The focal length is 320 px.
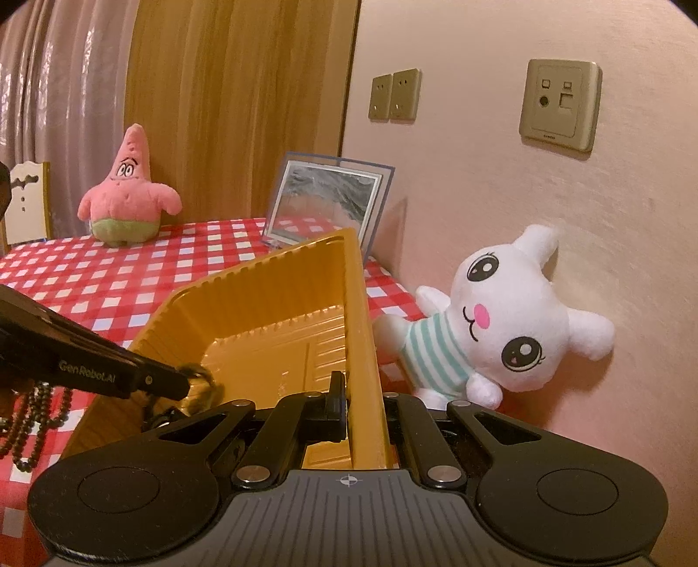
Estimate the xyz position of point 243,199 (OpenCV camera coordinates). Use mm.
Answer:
(-237, -235, 697)

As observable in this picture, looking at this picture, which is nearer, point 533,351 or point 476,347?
point 533,351

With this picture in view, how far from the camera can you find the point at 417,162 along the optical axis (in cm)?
44.3

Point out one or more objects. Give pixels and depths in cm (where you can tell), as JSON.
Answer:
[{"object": "pink star plush", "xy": [127, 192], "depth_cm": 48.9}, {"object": "chair", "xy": [26, 201]}, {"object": "white plush cat", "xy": [502, 319], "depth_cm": 20.9}]

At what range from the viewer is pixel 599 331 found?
0.595 feet

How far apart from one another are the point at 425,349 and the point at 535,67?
0.959 ft

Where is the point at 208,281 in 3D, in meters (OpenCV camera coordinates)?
(-0.132, -0.020, 0.291)

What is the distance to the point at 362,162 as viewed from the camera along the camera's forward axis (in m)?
0.467

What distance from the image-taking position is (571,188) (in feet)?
0.722

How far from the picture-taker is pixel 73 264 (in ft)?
1.522

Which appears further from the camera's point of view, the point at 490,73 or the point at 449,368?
the point at 490,73

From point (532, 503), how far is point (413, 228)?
460 mm

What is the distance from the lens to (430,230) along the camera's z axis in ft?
1.427

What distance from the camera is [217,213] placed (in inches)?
27.13

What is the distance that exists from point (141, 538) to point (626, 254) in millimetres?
294

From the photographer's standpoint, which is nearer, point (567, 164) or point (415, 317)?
point (567, 164)

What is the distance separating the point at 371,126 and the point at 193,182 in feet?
1.312

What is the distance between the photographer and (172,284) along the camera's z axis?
1.444ft
